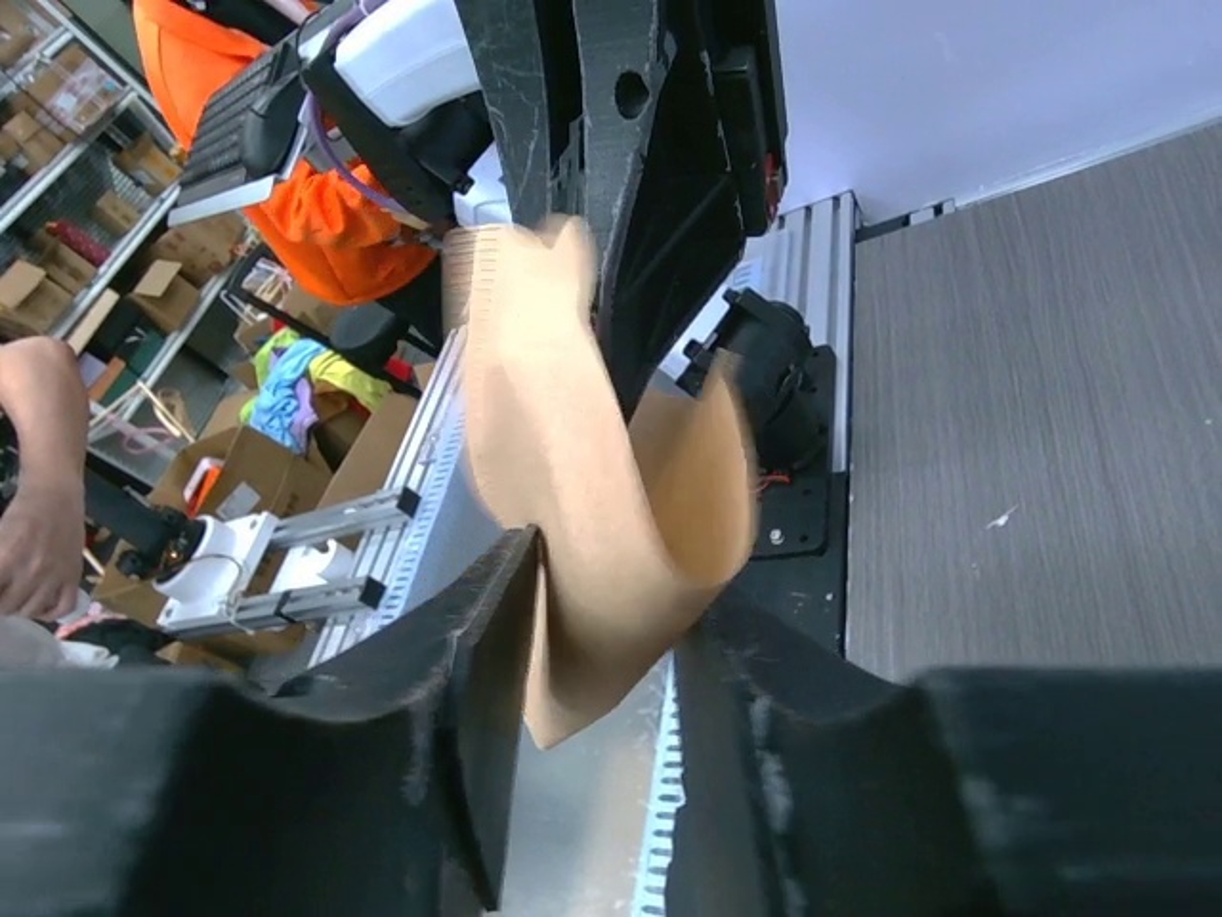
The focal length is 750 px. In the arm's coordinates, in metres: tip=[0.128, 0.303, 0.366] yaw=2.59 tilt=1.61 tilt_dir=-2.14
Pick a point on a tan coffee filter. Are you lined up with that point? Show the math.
Tan coffee filter: at (631, 558)
Spot straight below the gripper: (600, 548)
Gap right in the picture ≈ 0.020 m
Gap up in the picture ≈ -0.023 m
Picture right, in the arm's axes = (cos(yaw), sin(yaw)) = (cos(2.59), sin(2.59)) = (-0.852, 0.524)
Picture up, in the arm's axes = (-sin(yaw), cos(yaw)) = (-0.524, -0.852)
Move = gap right × picture right + gap up × picture up = 0.020 × (-0.852, 0.524) + (-0.023) × (-0.524, -0.852) = (-0.005, 0.030) m
Target = tip + move = (0.128, 0.303) + (-0.005, 0.030) = (0.123, 0.333) m
Length of the move = √((-0.005)² + 0.030²) = 0.030 m
Lined up (within 0.02 m)? 0.030 ≥ 0.02, so no
